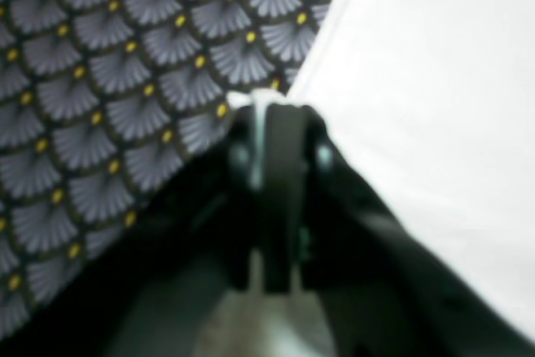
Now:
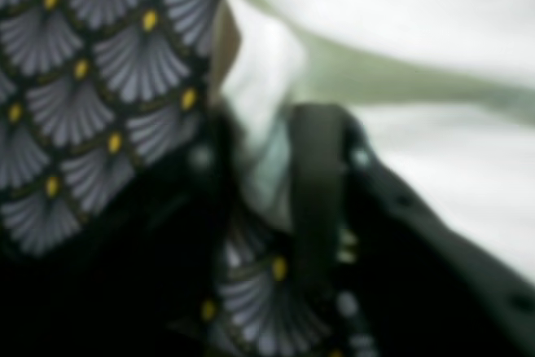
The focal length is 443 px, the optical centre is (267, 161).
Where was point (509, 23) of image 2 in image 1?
out of view
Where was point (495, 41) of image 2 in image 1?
out of view
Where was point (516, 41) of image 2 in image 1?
out of view
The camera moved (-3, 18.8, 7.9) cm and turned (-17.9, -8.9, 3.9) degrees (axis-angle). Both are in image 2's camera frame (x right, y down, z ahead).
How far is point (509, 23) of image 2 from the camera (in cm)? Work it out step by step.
Match in image 1: out of view, so can't triangulate
Depth ≈ 10.9 cm
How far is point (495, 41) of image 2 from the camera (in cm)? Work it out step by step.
Match in image 1: out of view, so can't triangulate
Depth ≈ 10.9 cm
